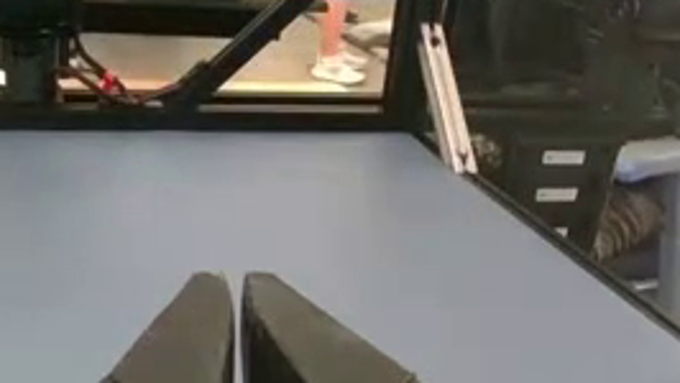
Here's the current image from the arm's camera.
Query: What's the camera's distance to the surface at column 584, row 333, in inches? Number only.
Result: 20.2
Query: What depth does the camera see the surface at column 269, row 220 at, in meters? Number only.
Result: 0.602
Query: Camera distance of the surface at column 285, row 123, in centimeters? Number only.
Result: 82.4
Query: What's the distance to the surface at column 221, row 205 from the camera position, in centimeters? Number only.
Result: 62.1
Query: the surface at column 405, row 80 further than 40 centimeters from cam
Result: yep
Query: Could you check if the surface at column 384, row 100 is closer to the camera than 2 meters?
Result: yep
